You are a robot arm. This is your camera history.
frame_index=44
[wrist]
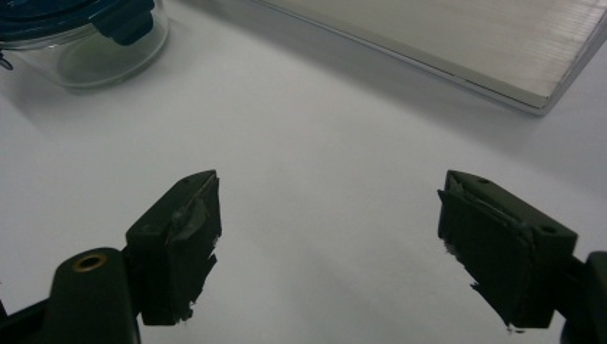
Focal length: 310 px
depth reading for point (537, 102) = 20.4 cm.
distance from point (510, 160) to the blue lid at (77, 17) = 31.5 cm.
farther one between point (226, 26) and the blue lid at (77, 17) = Point (226, 26).
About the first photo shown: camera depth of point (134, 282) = 6.6 cm.
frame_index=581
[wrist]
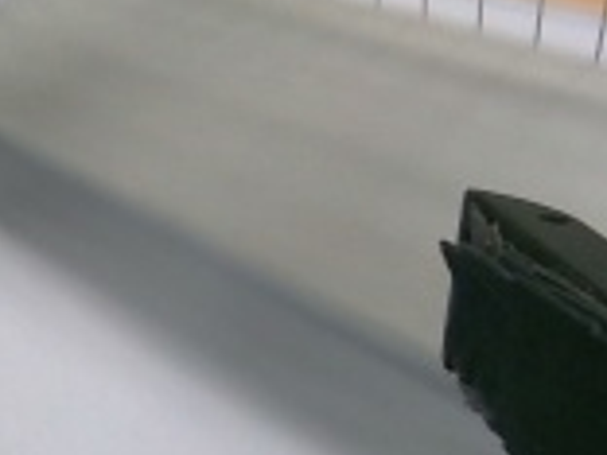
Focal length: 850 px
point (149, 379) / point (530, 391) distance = 24.3 cm.
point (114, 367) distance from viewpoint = 32.3 cm.
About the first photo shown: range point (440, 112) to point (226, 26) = 22.2 cm.
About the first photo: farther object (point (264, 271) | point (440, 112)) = Point (440, 112).
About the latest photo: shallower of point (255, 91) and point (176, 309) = Point (176, 309).
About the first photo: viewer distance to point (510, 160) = 19.4 cm.
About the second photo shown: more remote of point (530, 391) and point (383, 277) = Point (383, 277).
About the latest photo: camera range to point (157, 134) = 38.5 cm.
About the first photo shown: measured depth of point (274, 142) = 22.3 cm.
